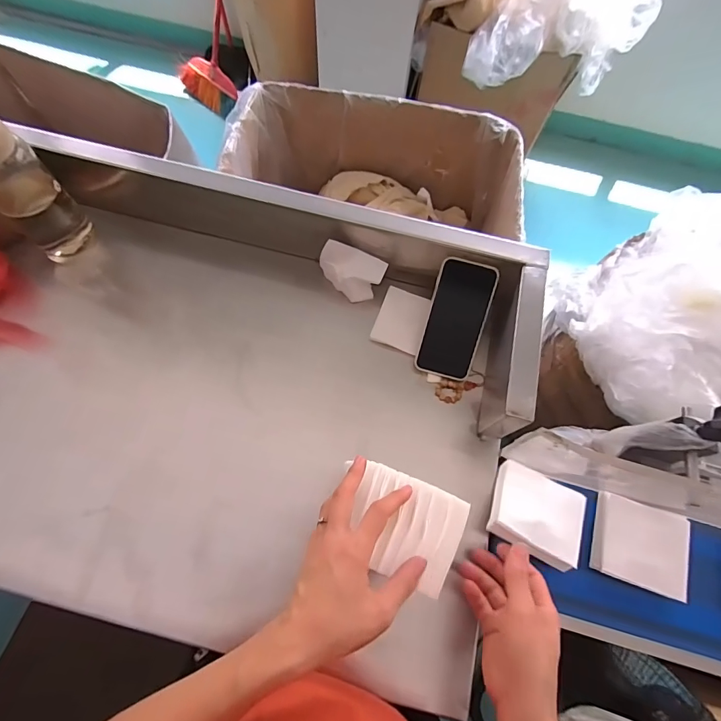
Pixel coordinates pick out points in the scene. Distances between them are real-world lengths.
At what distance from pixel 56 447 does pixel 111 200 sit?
0.364 metres

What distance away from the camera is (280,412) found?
0.555 metres

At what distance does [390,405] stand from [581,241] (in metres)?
1.748

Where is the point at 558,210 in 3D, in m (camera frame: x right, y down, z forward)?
(0.934, -0.706, 1.936)

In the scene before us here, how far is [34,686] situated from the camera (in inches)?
41.52

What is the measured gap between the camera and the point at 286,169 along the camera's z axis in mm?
1042

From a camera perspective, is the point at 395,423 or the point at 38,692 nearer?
the point at 395,423

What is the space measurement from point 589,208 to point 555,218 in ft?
0.543

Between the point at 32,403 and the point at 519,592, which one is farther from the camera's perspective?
the point at 32,403

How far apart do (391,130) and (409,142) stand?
0.165 feet

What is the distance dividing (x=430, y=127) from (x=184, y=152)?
59.0cm

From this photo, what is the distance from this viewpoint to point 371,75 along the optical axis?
154.7cm

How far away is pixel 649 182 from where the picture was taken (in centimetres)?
181.7

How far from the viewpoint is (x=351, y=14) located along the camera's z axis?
4.512 feet

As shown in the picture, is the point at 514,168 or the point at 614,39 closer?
the point at 514,168

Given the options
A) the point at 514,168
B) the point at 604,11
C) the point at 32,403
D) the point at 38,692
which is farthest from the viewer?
the point at 604,11

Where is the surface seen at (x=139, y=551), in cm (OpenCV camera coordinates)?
(-24.6, 21.4, 45.9)

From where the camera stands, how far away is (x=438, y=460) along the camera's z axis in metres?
0.539

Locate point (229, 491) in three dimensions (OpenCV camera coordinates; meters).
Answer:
(-0.162, 0.161, 0.507)

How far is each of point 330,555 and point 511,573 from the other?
17.7 centimetres

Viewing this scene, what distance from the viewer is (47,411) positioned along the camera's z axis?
51.4 cm

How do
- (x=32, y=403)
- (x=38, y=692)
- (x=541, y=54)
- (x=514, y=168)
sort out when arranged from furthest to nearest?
(x=541, y=54) → (x=38, y=692) → (x=514, y=168) → (x=32, y=403)

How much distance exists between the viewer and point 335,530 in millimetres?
368
